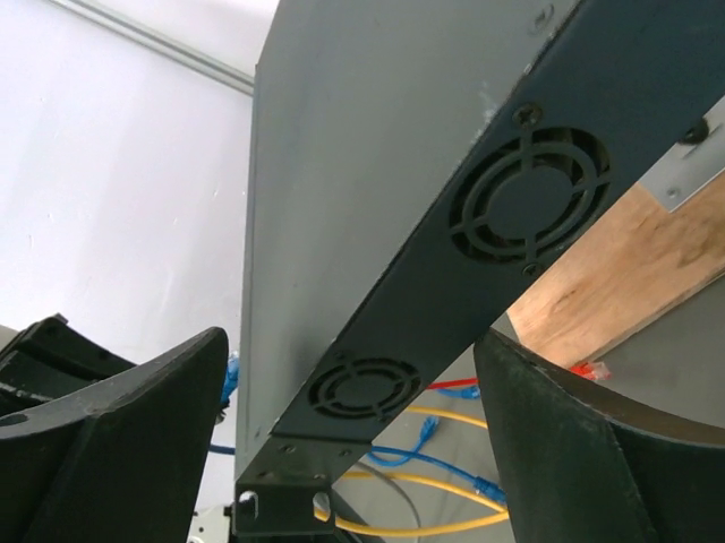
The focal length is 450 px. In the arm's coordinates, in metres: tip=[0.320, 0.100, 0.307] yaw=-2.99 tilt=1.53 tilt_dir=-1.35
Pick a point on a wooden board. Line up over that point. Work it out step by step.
Wooden board: pixel (646, 257)
Going straight down, the gripper lands at: (351, 335)
Gap right in the picture ≈ 0.004 m
Gap up in the picture ≈ 0.148 m
Picture right, in the arm's axes = (cos(yaw), sin(yaw)) = (cos(-2.99), sin(-2.99)) = (-0.989, -0.151)
Picture up, in the arm's axes = (-sin(yaw), cos(yaw)) = (0.151, -0.989)
Move = gap right × picture right + gap up × picture up = 0.004 × (-0.989, -0.151) + 0.148 × (0.151, -0.989) = (0.018, -0.147) m
New position = tip + move = (0.320, 0.100) + (0.018, -0.147) = (0.338, -0.047) m
Length of the move = √(0.018² + (-0.147)²) = 0.148 m
Lined up before moving (within 0.02 m)? 0.148 ≥ 0.02, so no
